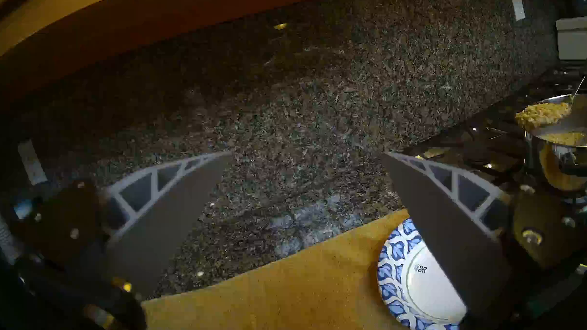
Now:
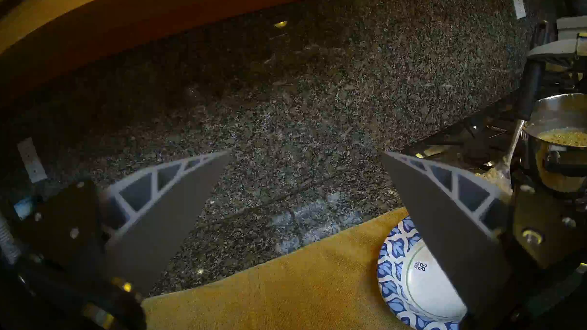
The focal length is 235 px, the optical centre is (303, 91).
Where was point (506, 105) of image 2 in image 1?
[505, 106]
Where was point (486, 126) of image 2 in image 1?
[485, 128]
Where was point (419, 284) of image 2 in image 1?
[419, 287]
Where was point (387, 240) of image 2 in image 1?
[387, 243]
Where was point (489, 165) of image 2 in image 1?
[489, 166]
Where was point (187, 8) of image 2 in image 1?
[187, 11]
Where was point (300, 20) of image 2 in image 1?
[300, 22]
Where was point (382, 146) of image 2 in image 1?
[382, 148]
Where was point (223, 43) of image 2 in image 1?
[223, 46]
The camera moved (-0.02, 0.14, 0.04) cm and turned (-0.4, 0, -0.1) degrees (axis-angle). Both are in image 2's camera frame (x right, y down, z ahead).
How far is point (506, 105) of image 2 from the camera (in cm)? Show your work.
Same point in image 1: (505, 106)
Lens distortion: too large to triangulate
Estimated depth ≈ 61.4 cm
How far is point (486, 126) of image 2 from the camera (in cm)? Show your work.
Same point in image 1: (485, 128)
Lens distortion: too large to triangulate
Estimated depth ≈ 55.1 cm
